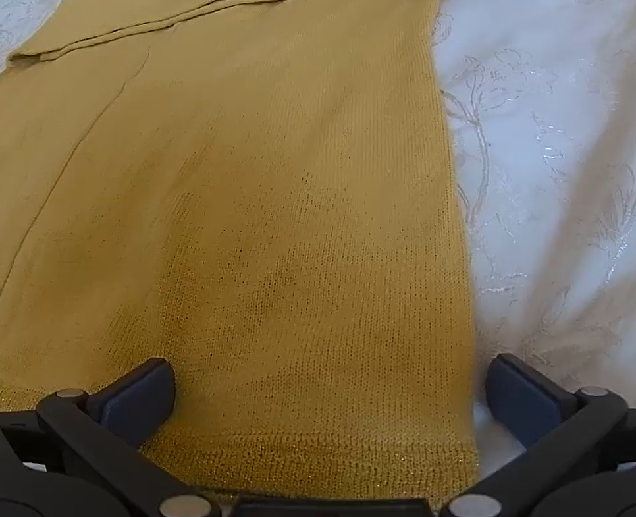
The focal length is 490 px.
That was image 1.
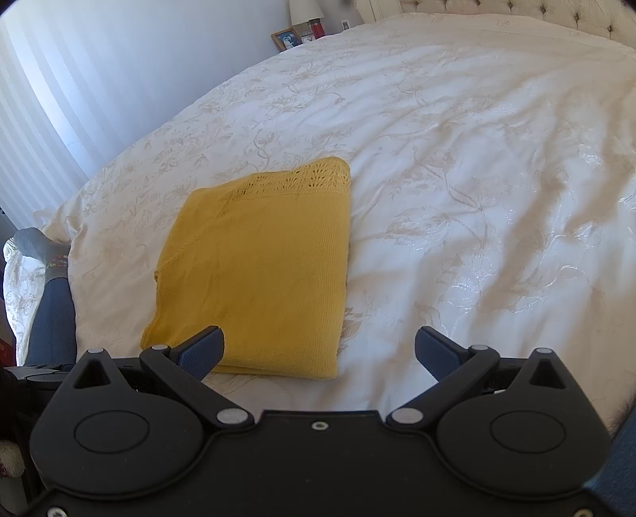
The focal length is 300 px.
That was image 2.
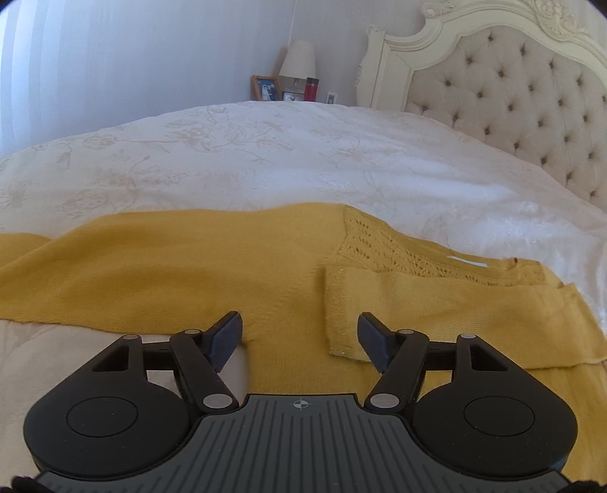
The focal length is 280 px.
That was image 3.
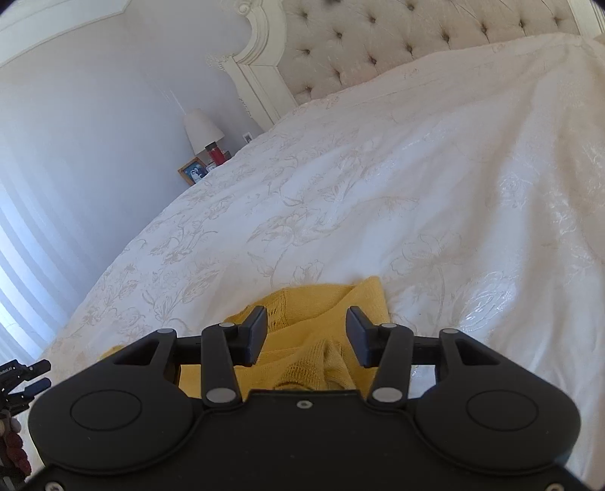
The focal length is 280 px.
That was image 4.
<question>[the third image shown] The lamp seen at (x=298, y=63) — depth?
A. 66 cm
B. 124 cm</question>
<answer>B</answer>
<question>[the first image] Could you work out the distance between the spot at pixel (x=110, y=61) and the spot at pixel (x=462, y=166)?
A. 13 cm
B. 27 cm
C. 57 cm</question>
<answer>B</answer>
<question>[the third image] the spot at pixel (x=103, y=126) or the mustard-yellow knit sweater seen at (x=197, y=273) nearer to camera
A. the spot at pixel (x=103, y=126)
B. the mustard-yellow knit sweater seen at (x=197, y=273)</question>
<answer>B</answer>
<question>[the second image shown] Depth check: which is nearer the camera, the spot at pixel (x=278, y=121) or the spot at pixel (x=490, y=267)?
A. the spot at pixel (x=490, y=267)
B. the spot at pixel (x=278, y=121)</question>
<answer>A</answer>
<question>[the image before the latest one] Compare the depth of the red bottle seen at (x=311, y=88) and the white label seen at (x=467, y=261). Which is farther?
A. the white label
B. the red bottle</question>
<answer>B</answer>
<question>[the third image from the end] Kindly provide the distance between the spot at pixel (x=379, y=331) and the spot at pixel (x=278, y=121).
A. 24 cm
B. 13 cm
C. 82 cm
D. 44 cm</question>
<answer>D</answer>
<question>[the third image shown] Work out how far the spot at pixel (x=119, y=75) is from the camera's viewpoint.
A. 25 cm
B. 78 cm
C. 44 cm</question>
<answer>B</answer>
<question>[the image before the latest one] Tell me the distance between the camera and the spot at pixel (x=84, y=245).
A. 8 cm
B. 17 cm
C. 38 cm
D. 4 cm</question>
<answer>B</answer>
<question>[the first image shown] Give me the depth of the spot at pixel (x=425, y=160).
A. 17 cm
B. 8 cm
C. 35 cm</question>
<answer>A</answer>
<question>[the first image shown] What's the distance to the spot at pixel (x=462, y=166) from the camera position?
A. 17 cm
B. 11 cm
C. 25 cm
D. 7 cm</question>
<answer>A</answer>
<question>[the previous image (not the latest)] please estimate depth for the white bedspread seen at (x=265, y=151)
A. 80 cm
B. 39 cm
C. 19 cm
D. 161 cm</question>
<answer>B</answer>
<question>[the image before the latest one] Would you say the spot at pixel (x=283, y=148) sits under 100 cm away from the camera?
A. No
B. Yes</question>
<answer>B</answer>
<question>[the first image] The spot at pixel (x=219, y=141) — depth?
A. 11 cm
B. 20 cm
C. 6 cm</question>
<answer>B</answer>
